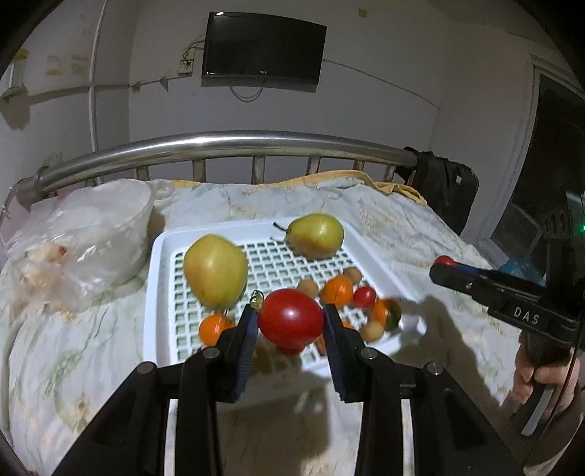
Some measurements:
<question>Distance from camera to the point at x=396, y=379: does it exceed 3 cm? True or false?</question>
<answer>true</answer>
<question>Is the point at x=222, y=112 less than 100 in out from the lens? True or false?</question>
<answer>true</answer>
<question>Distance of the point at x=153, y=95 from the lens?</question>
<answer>95.1 cm, roughly.</answer>
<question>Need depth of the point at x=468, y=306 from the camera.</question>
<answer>About 29.5 cm.</answer>
